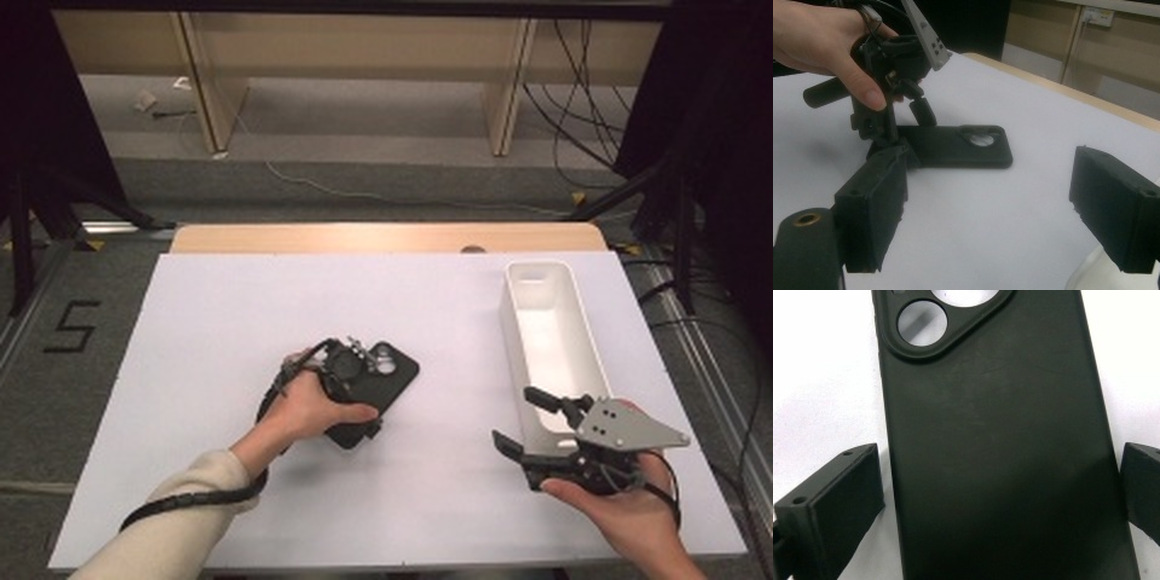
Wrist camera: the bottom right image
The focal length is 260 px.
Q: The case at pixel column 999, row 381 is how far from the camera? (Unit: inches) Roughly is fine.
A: Maybe 3 in.
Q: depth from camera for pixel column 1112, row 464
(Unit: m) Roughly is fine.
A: 0.08 m from the camera.
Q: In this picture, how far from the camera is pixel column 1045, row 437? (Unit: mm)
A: Depth: 83 mm.
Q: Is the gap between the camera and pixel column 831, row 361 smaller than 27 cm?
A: Yep
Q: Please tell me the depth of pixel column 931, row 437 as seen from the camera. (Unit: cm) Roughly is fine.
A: 9 cm or so.
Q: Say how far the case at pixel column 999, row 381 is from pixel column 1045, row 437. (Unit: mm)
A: The distance is about 24 mm.
